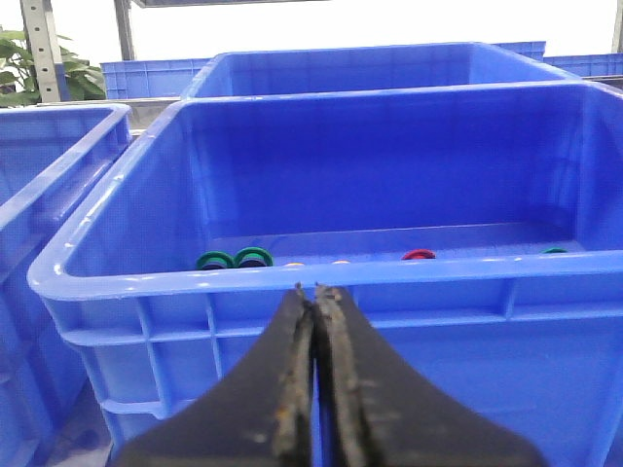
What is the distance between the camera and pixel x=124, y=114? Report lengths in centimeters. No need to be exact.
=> Around 45 centimeters
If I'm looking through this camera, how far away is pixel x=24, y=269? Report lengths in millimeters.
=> Around 284 millimeters
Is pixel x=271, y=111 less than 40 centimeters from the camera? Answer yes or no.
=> No
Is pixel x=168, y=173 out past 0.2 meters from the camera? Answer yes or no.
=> Yes
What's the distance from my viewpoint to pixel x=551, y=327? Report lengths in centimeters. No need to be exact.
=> Around 23 centimeters
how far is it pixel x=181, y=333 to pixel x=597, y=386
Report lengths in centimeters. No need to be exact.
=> Around 21 centimeters
